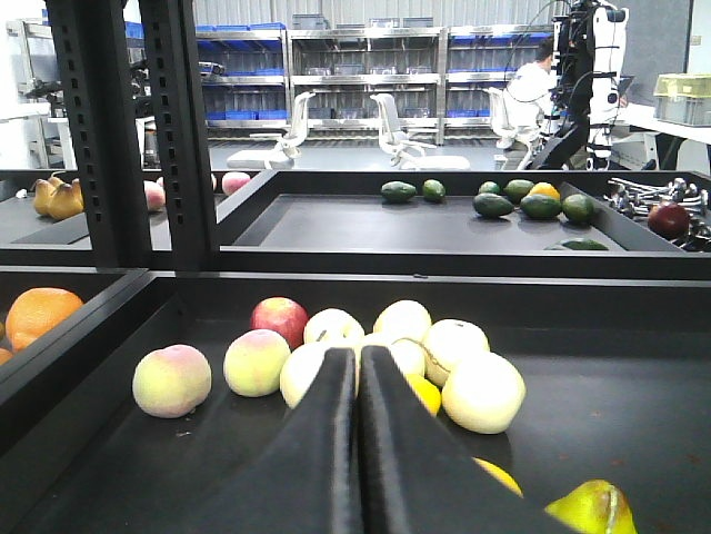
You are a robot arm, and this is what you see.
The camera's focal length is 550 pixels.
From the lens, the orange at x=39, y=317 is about 687mm away.
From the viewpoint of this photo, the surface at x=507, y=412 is 530mm away.
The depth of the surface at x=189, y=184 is 802mm.
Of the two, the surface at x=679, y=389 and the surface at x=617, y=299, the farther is the surface at x=617, y=299.
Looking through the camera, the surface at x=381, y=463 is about 78mm away.
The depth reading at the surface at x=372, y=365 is 106mm.
